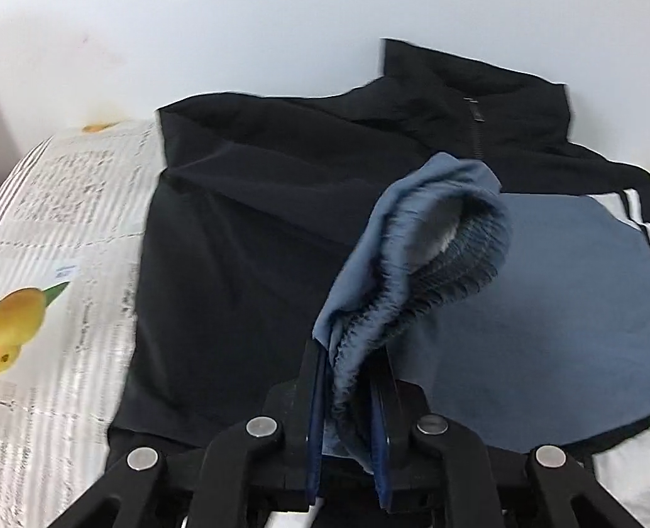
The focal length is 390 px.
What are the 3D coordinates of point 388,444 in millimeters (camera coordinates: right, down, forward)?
(12, 36, 72)

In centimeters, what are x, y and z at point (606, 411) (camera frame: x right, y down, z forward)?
(16.3, 8.9, 17.2)

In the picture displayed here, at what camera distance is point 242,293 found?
0.686 feet

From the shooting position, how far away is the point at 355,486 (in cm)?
15.0

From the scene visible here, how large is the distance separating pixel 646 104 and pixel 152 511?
0.591m

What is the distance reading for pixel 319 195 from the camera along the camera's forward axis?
0.830 ft

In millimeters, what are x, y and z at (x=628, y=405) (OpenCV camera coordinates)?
(185, 89, 173)

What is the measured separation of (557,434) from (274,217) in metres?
0.208

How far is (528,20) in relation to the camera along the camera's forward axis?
28.0 cm

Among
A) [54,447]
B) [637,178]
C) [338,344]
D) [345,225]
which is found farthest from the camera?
[637,178]

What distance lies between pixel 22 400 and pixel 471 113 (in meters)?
0.407

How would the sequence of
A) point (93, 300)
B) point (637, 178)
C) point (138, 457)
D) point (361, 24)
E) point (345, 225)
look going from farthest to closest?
point (637, 178)
point (361, 24)
point (345, 225)
point (93, 300)
point (138, 457)

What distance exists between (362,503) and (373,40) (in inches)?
13.20

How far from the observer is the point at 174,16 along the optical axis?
260 millimetres

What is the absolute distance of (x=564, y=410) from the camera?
0.173 meters

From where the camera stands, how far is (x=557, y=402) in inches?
6.91

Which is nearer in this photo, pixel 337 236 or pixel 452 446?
pixel 452 446

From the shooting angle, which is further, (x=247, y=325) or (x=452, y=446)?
(x=247, y=325)

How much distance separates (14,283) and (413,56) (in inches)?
13.73

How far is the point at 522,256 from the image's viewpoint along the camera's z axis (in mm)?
243

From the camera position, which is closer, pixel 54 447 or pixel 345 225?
pixel 54 447

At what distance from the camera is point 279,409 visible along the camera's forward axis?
0.084 meters

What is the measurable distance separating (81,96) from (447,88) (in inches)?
13.65
